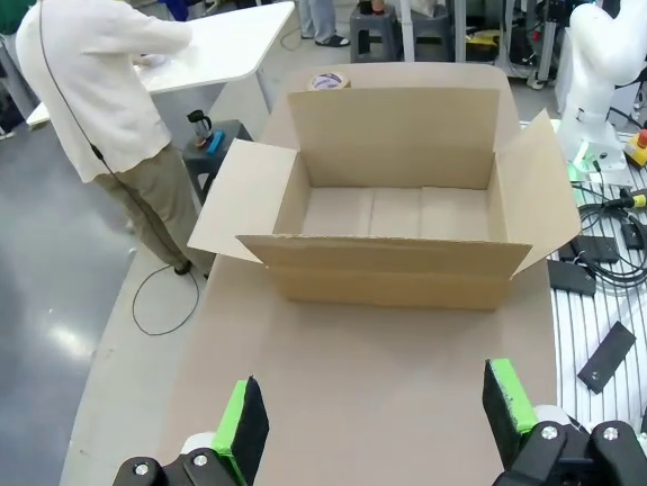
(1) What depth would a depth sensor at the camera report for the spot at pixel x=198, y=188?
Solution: 185.7 centimetres
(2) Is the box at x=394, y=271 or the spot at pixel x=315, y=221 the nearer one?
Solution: the box at x=394, y=271
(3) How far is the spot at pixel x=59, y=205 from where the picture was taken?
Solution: 239.9 centimetres
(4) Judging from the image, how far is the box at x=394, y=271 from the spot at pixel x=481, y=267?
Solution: 11.1 centimetres
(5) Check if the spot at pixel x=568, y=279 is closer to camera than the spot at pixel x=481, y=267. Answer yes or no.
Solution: no
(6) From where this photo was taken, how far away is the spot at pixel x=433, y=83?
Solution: 94.2 centimetres
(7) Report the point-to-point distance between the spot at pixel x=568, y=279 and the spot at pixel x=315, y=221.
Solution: 52.9 centimetres
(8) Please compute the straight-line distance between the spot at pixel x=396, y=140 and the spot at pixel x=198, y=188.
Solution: 138.3 centimetres
